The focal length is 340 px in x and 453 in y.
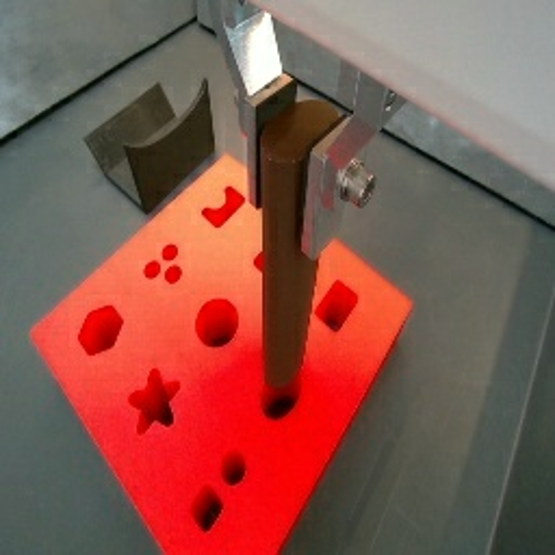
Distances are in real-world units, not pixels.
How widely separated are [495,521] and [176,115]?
499 mm

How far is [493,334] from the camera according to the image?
0.331 meters

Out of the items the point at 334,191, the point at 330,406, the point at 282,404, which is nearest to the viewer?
the point at 334,191

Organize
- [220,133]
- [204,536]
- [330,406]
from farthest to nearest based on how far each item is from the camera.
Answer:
[220,133]
[330,406]
[204,536]

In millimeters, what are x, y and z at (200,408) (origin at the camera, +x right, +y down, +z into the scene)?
(-51, 70, 247)

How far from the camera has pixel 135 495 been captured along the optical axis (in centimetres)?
22.0

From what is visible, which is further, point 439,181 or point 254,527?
point 439,181

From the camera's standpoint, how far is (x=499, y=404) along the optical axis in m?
0.300

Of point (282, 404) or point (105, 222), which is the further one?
point (105, 222)

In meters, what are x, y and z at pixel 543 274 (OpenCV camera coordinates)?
(0.296, -0.005, 0.365)

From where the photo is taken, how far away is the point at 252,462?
230 millimetres

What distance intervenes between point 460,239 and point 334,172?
34.0 centimetres

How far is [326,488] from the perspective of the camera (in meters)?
0.268

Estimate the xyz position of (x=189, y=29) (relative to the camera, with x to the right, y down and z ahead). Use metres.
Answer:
(-0.146, -0.337, 0.604)

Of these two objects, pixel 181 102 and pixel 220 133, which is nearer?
pixel 220 133

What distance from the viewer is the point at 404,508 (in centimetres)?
26.2

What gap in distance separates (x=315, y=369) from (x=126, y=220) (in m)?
0.265

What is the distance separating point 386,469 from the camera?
0.275m

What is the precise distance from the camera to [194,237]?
32.0 cm

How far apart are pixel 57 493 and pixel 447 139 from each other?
50.6 centimetres

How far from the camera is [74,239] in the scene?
15.02 inches

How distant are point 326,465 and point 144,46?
57.2 centimetres
